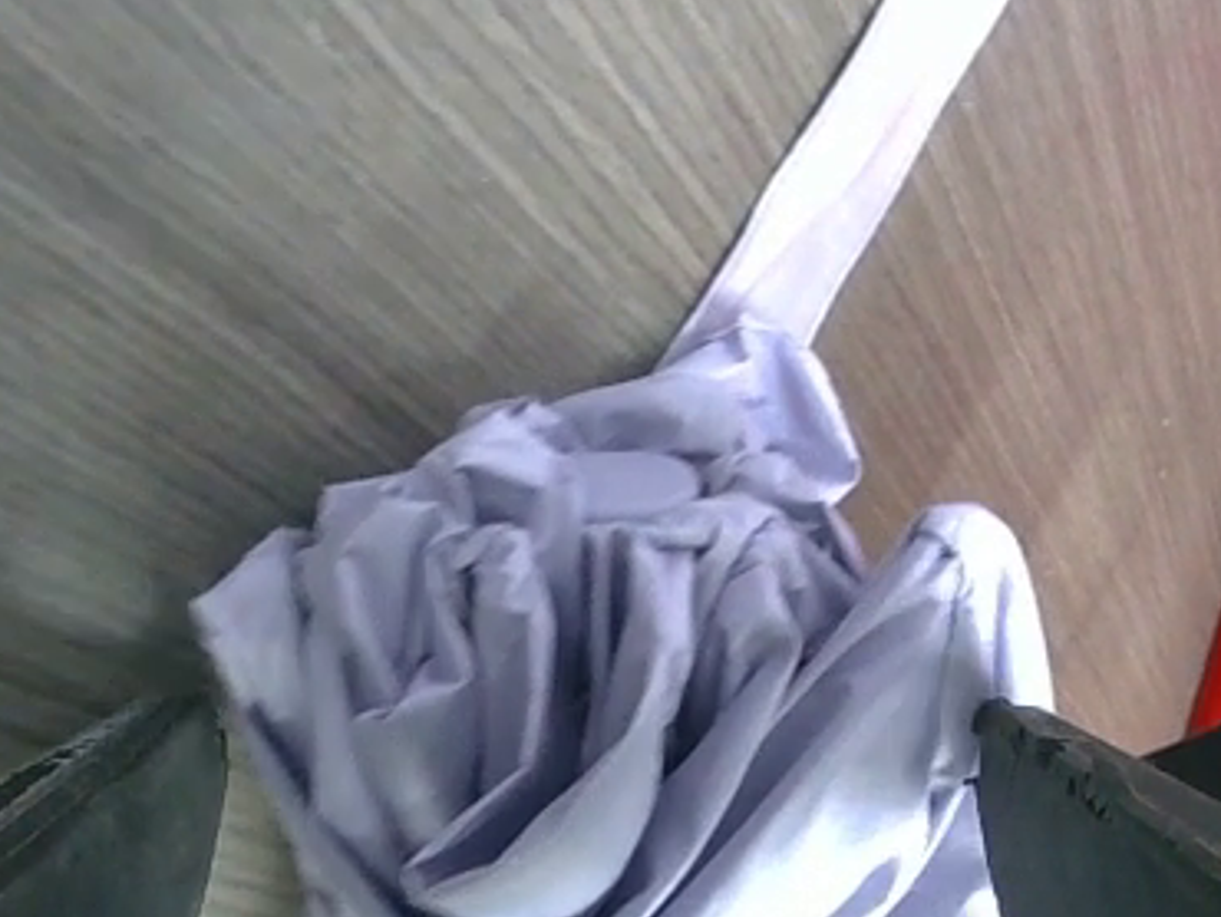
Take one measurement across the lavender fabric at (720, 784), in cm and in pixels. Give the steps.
Physical size ≈ 9.6 cm
Edge pixels: (308, 915), (1048, 681)
Size in the image = √((1048 - 308)² + (915 - 681)²) = 776 px
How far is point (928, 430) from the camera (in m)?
0.270
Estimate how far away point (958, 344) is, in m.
0.268
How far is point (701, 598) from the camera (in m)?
0.153
